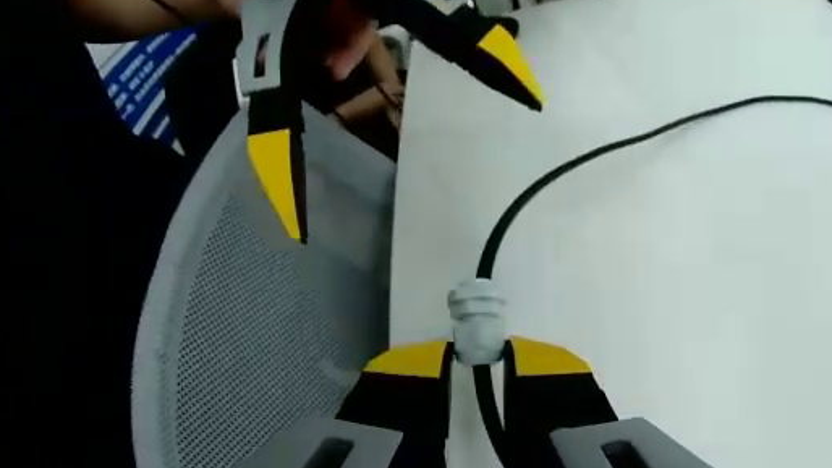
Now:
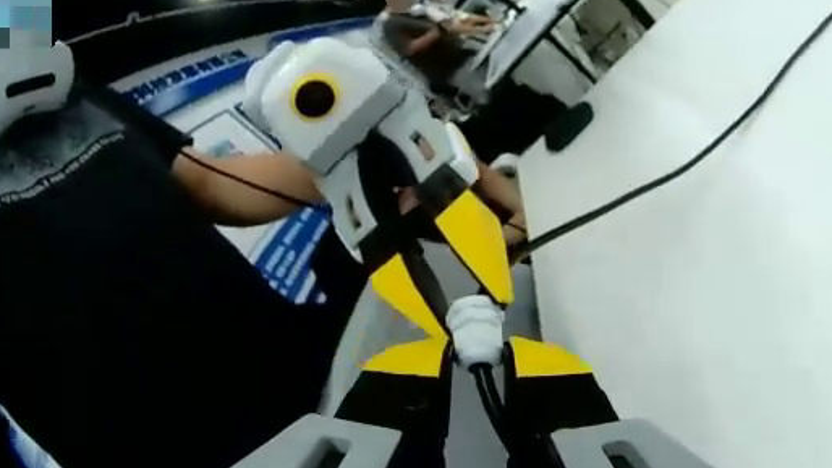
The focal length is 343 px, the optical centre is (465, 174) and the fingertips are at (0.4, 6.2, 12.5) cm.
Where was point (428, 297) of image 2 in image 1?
[296, 186]
